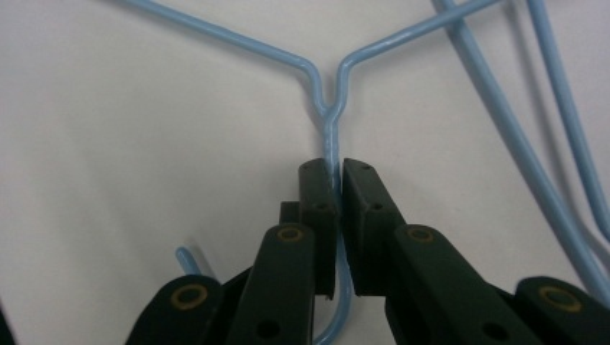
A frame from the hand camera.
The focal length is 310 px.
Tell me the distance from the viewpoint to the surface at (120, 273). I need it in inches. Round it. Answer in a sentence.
I'd say 5 inches.
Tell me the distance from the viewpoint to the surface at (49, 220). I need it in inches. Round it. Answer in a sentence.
I'd say 5 inches.
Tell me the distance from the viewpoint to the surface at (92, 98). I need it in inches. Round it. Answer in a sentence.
I'd say 5 inches.
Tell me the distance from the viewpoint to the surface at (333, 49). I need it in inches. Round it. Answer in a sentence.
I'd say 5 inches.
